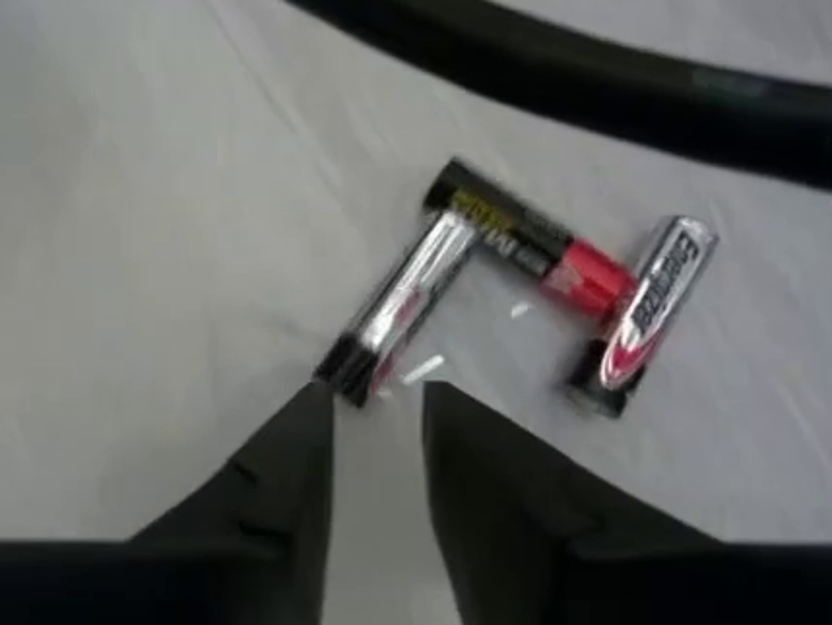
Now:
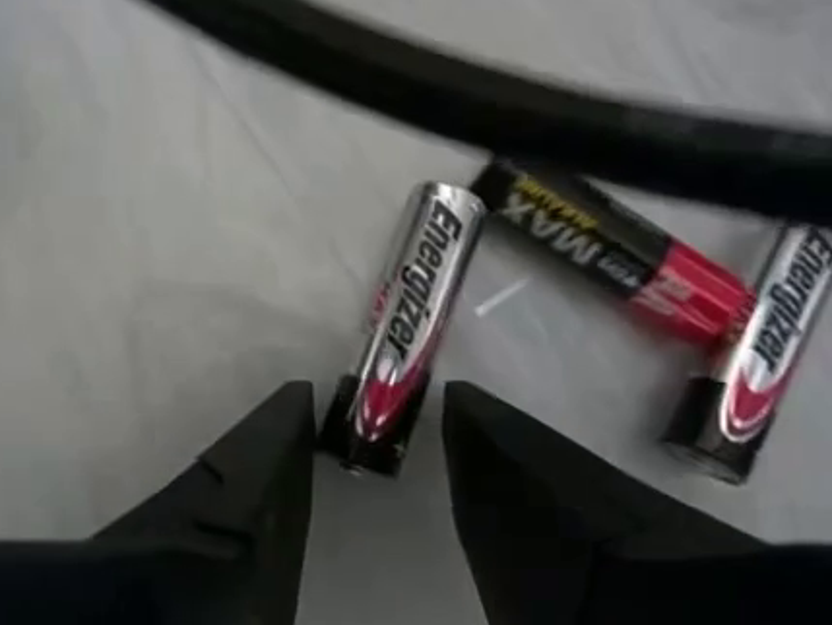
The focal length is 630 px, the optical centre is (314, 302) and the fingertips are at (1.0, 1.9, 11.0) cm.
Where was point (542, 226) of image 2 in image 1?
[476, 226]
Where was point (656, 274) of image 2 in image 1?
[558, 264]
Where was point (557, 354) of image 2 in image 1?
[494, 325]
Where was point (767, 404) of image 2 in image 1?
[637, 360]
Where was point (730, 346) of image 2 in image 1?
[617, 316]
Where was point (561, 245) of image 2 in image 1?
[490, 241]
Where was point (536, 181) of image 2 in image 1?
[470, 191]
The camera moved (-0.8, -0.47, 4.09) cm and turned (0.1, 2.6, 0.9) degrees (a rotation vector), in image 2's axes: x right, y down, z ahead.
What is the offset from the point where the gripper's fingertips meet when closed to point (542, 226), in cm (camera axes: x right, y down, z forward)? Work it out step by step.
Same point in image 1: (476, 226)
Lens distortion: small
Corrected for the turn = (476, 226) rotated by (-0.1, -2.6, -0.9) degrees = (445, 226)
Disparity in x = 445 - 542 = -97 px
Pixels from centre = 445 - 314 = 131 px
Depth = (focal length × move right - pixels from centre × move ahead) / disparity = (630 × (-0.8) - 131 × 4.09) / (-97) = (-504 - 535.79) / (-97) = -1039.79 / (-97) = 10.7 cm
Right of the camera = (x - centre x) × depth / focal length = (542 - 314) × 10.7 / 630 = 3.9 cm
Down from the camera = (y - centre y) × depth / focal length = (226 - 302) × 10.7 / 630 = -1.3 cm
Offset = (right, down, depth) - fingertips = (3.9, -1.3, 10.7) - (1.0, 1.9, 11.0) = (2.9, -3.2, -0.3) cm
Between the fingers? no
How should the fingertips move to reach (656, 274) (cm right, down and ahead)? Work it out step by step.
Same point in image 1: (558, 264)
Lens distortion: small
Corrected for the turn = (558, 264) rotated by (-0.1, -2.6, -0.9) degrees = (525, 262)
Disparity in x = 525 - 656 = -131 px
Pixels from centre = 525 - 314 = 211 px
Depth = (focal length × move right - pixels from centre × move ahead) / disparity = (630 × (-0.8) - 211 × 4.09) / (-131) = (-504 - 862.99) / (-131) = -1366.99 / (-131) = 10.4 cm
Right of the camera = (x - centre x) × depth / focal length = (656 - 314) × 10.4 / 630 = 5.6 cm
Down from the camera = (y - centre y) × depth / focal length = (274 - 302) × 10.4 / 630 = -0.5 cm
Offset = (right, down, depth) - fingertips = (5.6, -0.5, 10.4) - (1.0, 1.9, 11.0) = (4.6, -2.4, -0.6) cm
Between the fingers? no
